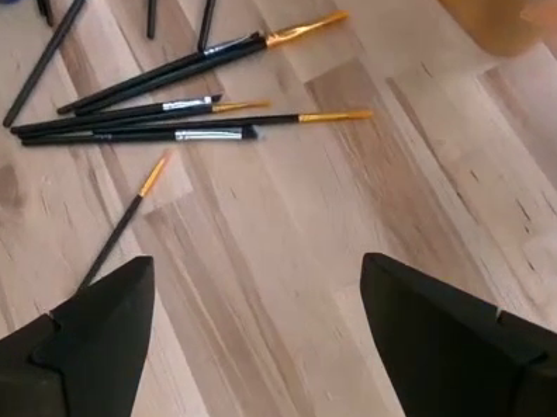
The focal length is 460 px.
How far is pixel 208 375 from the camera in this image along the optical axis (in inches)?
9.87

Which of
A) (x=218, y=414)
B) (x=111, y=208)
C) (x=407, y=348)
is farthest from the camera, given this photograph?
(x=111, y=208)

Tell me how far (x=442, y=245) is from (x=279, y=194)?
0.093m

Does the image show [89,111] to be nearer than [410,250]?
No

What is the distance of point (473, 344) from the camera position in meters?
0.072

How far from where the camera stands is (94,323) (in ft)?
0.222

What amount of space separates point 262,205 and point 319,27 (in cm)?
11.8

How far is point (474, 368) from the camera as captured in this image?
0.072 meters

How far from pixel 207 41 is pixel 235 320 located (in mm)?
176

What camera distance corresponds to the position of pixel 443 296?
8.5cm

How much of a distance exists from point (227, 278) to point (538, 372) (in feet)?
0.688

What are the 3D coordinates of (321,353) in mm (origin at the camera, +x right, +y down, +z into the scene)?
(22, 77, 252)

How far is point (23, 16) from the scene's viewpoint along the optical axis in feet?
0.978

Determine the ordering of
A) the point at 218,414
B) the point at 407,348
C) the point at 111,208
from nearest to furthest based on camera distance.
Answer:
the point at 407,348, the point at 218,414, the point at 111,208

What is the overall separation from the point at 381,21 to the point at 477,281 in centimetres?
16.3

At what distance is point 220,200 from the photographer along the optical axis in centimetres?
26.9

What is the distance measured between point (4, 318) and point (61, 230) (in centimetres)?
6.2

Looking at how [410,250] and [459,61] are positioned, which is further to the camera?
[459,61]

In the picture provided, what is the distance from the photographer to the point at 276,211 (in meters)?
0.267

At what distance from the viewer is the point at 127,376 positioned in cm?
8.2

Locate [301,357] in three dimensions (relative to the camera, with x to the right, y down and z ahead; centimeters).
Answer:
(1.2, 8.0, 25.2)

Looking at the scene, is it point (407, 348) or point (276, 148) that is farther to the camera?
point (276, 148)

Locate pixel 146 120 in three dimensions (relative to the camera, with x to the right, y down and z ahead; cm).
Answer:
(-8.3, -5.6, 27.9)
